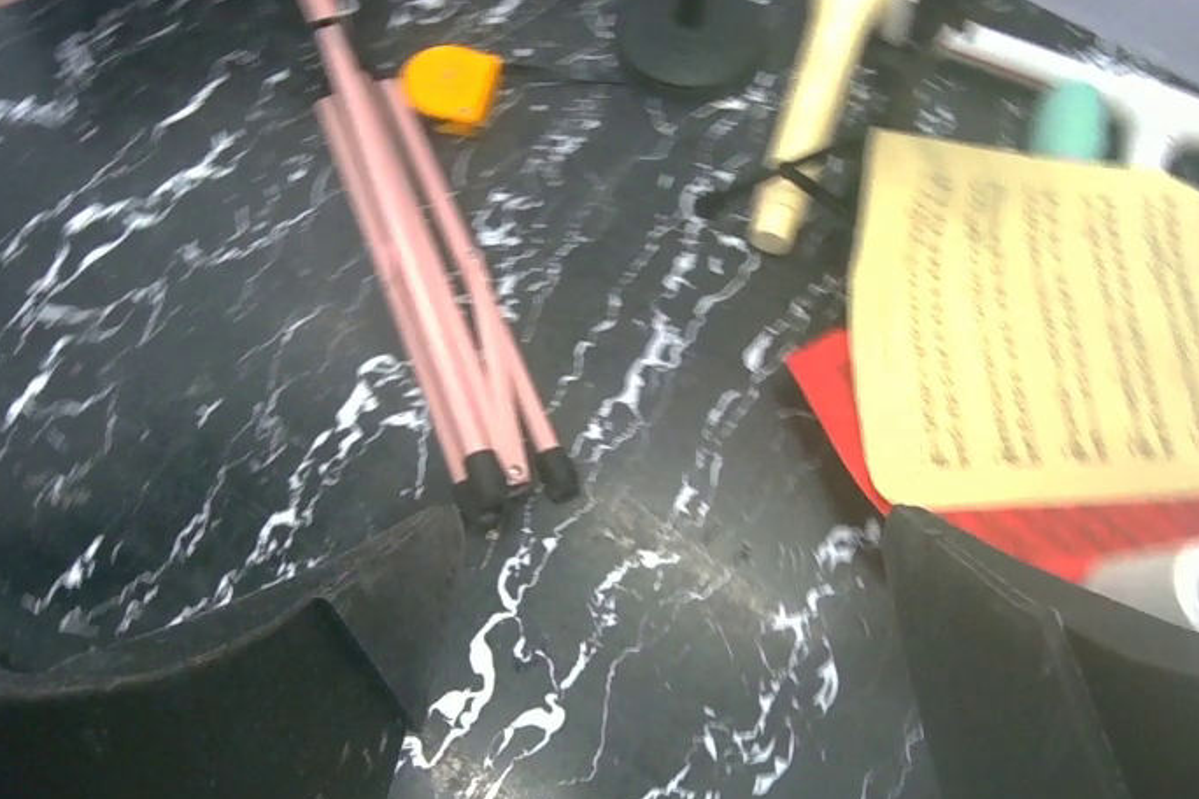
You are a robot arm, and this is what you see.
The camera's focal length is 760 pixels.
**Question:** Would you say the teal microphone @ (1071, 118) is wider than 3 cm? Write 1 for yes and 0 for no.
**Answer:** 1

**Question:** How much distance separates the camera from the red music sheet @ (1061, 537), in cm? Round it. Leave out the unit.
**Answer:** 39

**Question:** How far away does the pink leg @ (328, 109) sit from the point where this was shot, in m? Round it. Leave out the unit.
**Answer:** 0.48

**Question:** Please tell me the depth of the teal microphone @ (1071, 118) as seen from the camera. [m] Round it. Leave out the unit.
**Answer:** 0.49

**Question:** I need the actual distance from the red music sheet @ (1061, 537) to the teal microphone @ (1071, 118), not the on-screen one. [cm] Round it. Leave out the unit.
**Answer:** 28

